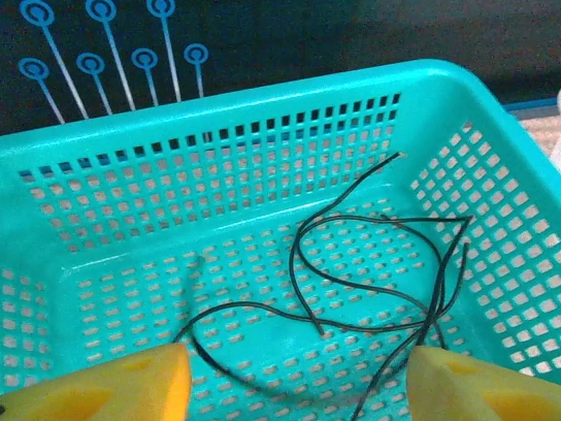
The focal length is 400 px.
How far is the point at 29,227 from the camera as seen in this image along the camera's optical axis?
252 mm

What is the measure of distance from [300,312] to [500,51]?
30.5 cm

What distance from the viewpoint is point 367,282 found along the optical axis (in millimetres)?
304

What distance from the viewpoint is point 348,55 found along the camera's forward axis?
1.094 ft

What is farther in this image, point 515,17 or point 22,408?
point 515,17

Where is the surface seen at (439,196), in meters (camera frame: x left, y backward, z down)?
(-0.125, -0.312, -0.011)

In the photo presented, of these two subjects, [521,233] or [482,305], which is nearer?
[521,233]

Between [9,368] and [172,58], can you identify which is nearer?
[9,368]

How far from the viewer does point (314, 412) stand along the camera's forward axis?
0.253 meters

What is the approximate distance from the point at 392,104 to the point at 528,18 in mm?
173

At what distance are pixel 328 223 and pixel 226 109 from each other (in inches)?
5.08

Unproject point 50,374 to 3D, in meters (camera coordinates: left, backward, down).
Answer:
(0.140, -0.243, 0.099)

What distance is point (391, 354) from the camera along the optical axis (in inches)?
10.81

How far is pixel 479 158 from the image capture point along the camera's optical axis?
0.895 ft

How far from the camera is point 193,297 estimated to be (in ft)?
0.939

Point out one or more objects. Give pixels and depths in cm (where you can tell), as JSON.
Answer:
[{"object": "teal basket", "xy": [221, 101], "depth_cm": 24.7}, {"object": "black cables", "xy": [395, 224]}]

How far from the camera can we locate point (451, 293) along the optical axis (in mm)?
298

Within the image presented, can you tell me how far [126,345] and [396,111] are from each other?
0.250 metres
